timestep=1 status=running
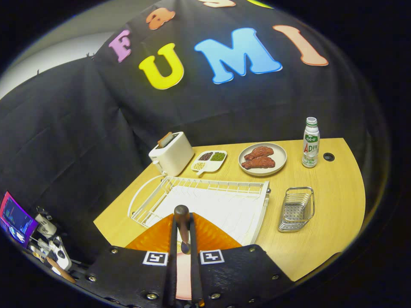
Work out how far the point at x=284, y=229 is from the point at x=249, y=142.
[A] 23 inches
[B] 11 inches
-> A
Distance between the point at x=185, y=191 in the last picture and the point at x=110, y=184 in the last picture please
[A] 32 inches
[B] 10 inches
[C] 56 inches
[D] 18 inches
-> A
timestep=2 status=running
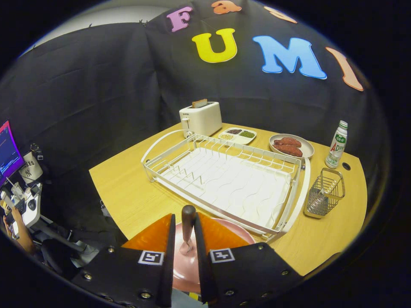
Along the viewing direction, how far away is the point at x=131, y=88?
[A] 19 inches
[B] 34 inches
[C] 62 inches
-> B
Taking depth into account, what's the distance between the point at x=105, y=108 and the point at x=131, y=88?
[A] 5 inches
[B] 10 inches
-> B
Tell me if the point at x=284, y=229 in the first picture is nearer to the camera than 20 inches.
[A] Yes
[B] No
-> A
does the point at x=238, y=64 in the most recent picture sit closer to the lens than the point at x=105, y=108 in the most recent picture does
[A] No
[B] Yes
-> B
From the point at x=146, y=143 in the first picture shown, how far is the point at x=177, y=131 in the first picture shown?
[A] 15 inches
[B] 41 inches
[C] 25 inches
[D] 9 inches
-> A
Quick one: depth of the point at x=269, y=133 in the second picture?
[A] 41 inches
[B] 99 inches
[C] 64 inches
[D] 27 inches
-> D
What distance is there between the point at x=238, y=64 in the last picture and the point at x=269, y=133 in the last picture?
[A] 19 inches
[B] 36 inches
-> A
